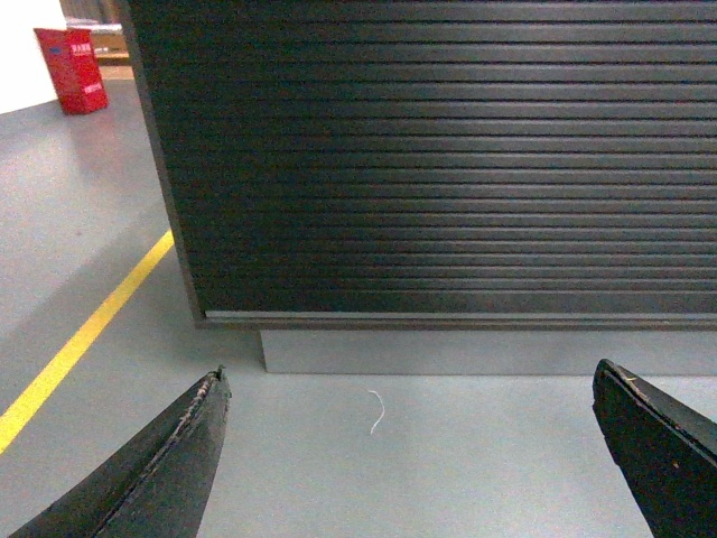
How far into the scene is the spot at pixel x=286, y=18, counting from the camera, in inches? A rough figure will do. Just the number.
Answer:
22
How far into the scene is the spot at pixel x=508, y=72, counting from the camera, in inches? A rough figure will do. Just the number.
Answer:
23
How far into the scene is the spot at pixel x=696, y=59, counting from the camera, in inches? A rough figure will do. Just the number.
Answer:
22
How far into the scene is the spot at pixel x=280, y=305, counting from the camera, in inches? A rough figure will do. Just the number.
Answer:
30
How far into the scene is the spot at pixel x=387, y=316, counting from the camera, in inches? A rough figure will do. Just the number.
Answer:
30
